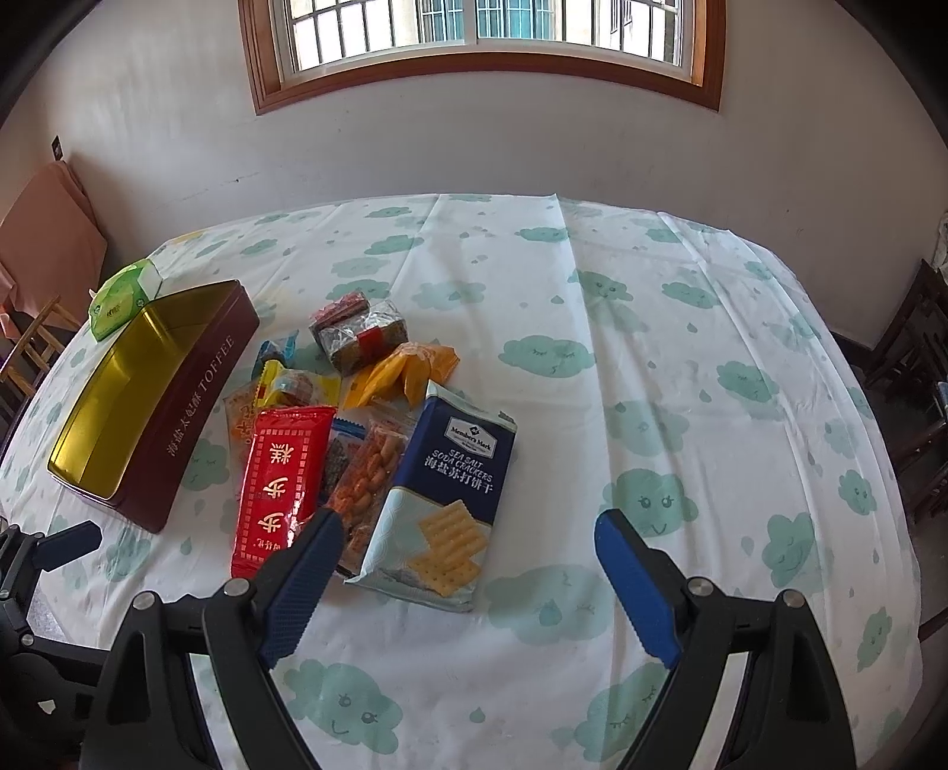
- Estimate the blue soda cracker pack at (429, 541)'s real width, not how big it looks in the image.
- ~2.2 inches
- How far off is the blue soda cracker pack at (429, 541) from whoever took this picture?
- ~6.4 inches
